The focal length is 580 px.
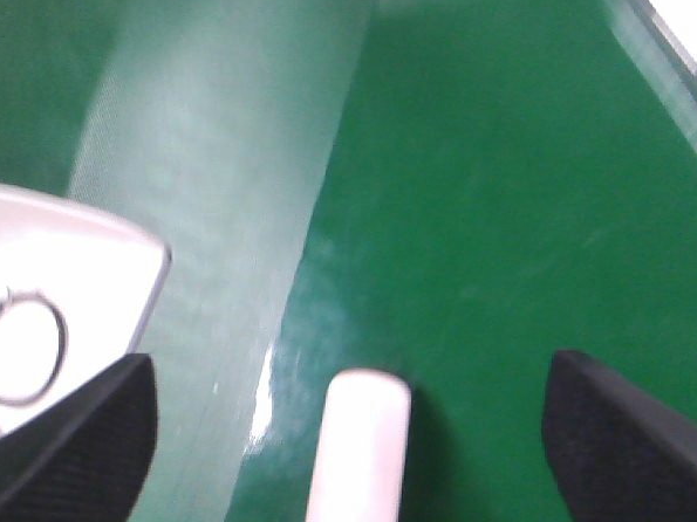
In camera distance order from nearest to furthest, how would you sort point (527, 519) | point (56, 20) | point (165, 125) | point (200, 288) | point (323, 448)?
point (323, 448), point (527, 519), point (200, 288), point (165, 125), point (56, 20)

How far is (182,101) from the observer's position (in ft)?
1.223

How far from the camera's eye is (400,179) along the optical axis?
346 millimetres

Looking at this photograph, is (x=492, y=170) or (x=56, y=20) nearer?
(x=492, y=170)

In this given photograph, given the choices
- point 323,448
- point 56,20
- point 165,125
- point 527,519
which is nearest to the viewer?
point 323,448

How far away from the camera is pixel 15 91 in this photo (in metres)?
0.389

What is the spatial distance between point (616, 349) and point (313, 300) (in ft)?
0.540

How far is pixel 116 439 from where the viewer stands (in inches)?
3.55

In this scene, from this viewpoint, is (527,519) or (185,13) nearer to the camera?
(527,519)

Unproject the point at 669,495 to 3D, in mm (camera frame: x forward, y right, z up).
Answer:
(76, 41, -30)

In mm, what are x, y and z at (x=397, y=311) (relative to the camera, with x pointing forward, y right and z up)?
(326, 28, -29)

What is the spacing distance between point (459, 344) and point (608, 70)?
190mm

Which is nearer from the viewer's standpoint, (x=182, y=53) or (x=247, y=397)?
(x=247, y=397)

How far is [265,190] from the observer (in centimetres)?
35.1

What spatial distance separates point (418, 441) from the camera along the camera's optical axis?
0.308m

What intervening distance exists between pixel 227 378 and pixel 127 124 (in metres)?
0.177

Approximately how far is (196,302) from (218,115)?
120 mm

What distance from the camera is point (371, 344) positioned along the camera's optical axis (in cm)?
32.3

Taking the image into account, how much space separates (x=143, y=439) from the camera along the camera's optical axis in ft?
0.287

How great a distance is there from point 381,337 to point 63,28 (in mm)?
302

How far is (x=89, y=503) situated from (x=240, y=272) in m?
0.272

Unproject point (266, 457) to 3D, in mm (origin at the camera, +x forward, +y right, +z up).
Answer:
(313, -44, -105)

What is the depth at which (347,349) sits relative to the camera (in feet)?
1.061
